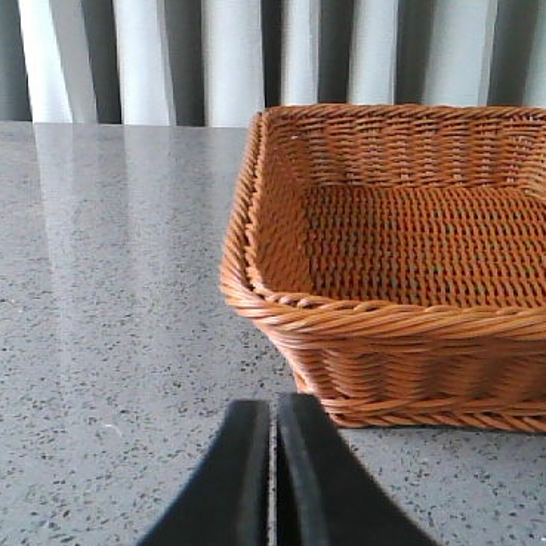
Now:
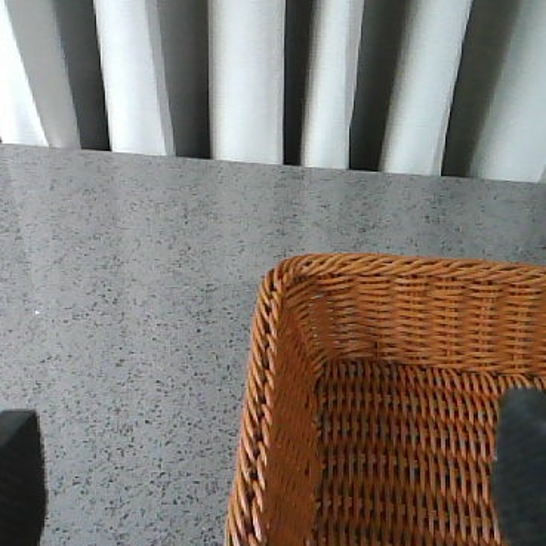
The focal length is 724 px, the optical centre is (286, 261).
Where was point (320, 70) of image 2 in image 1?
[291, 41]
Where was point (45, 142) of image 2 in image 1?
[70, 118]
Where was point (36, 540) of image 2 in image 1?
on the gripper
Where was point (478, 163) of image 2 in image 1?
hidden
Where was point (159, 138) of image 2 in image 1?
[163, 109]
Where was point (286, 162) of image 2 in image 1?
hidden
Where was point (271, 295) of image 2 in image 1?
[260, 119]
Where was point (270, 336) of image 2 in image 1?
[260, 131]
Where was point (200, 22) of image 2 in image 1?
[195, 16]
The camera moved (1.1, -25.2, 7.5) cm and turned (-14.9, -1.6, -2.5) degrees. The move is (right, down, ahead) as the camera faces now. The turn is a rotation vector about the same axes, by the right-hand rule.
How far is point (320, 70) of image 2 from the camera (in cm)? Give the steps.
Same point in image 1: (291, 41)
Lens distortion: small
Corrected for the turn = (291, 41) rotated by (14.9, 1.6, 2.5) degrees = (329, -187)
Disparity in y = -187 − 70 = -257 px
Pixels from centre = -187 − 261 = -448 px
Depth = (focal length × move down − pixels from centre × move ahead) / disparity = (724 × (-25.2) − (-448) × 7.5) / (-257) = (-18244.8 − (-3360)) / (-257) = -14884.8 / (-257) = 57.9 cm
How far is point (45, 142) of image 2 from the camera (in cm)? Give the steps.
Same point in image 1: (70, 118)
Lens distortion: small
Corrected for the turn = (70, 118) rotated by (14.9, 1.6, 2.5) degrees = (84, -101)
Disparity in y = -101 − 142 = -243 px
Pixels from centre = -101 − 261 = -362 px
Depth = (focal length × move down − pixels from centre × move ahead) / disparity = (724 × (-25.2) − (-362) × 7.5) / (-243) = (-18244.8 − (-2715)) / (-243) = -15529.8 / (-243) = 63.9 cm
